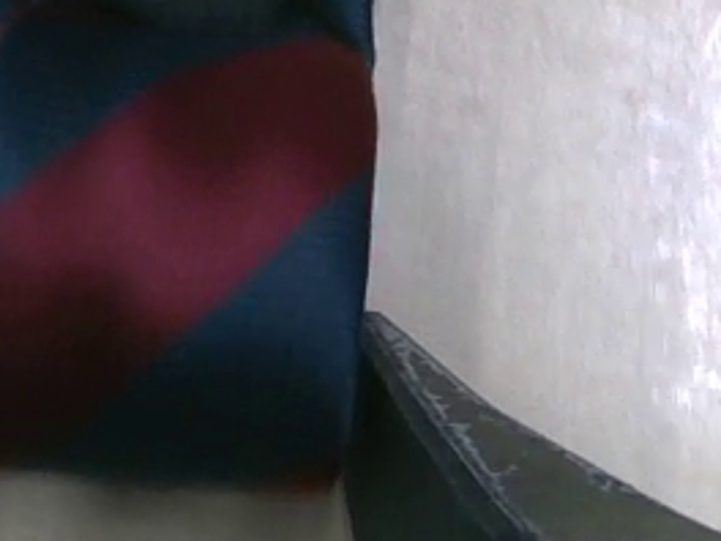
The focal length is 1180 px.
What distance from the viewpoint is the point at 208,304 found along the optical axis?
0.418ft

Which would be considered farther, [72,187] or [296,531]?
[296,531]

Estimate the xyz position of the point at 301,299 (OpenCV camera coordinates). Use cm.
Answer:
(-0.7, 0.3, 12.9)

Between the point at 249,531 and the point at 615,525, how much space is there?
0.257 ft

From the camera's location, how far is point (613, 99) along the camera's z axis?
164mm

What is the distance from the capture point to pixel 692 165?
164mm

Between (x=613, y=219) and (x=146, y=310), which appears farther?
(x=613, y=219)

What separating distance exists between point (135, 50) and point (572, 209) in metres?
0.063

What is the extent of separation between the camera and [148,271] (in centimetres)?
12.7

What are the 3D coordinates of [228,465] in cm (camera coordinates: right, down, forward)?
(-1.5, 2.2, 13.4)

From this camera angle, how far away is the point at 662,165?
0.164 m

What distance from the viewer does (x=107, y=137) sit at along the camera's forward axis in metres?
0.128

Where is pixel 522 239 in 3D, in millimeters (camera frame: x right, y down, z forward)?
(21, -5, 161)

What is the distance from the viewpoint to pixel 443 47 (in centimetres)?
16.2

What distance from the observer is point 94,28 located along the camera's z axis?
13.3cm

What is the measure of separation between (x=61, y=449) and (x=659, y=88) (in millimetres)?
92

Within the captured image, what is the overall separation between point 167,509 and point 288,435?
3.2 cm

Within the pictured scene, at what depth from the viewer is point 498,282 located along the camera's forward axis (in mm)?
161

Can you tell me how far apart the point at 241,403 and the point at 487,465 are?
0.132 feet

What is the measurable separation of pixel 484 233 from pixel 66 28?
6.2cm
